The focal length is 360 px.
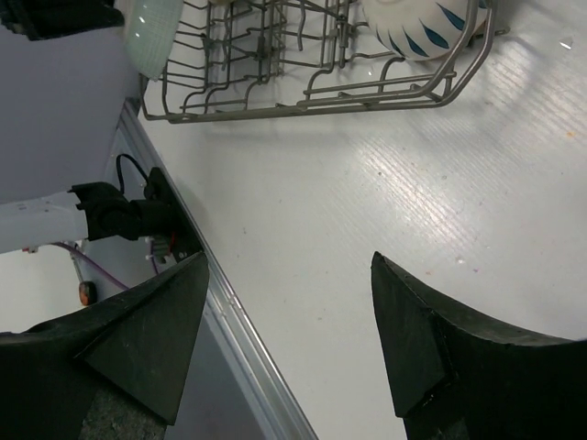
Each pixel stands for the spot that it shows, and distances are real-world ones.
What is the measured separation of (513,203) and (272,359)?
1.140 ft

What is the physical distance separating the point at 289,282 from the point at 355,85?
9.49 inches

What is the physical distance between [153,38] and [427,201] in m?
0.321

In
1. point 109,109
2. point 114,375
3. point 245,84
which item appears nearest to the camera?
point 114,375

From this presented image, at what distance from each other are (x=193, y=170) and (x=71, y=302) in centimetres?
81.8

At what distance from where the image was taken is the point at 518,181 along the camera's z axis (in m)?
0.273

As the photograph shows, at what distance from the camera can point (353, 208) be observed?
37.9 cm

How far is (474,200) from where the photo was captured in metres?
0.296

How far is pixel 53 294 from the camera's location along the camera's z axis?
46.15 inches

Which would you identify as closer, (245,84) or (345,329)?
(345,329)

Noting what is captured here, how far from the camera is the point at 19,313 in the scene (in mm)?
1117

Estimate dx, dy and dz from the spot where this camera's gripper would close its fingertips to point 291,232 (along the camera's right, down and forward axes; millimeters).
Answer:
(-7, -1, 294)

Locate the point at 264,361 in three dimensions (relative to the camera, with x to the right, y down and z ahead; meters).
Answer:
(-0.049, 0.194, 0.488)

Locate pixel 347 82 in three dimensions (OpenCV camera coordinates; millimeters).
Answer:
(48, -141, 376)

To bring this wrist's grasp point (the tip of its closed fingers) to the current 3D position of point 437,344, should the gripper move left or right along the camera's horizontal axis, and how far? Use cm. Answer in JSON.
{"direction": "right", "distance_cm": 3.4}

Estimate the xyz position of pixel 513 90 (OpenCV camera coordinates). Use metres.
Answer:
(0.162, -0.097, 0.272)

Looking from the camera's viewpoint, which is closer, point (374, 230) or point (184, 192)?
point (374, 230)

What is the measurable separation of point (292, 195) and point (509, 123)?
24.2 cm

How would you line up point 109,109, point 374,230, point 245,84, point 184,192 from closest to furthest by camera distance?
1. point 374,230
2. point 245,84
3. point 184,192
4. point 109,109

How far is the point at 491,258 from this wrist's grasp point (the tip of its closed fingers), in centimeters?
21.2

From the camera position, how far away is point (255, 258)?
493mm

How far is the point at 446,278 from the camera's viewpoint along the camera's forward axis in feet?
1.036

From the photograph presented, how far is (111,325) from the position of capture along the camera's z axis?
77 mm

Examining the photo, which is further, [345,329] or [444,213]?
[345,329]

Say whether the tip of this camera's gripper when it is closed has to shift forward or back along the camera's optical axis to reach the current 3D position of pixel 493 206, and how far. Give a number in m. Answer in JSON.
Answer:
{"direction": "forward", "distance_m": 0.137}

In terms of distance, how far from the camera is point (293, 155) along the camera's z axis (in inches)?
17.10

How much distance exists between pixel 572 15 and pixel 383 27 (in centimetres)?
12.7
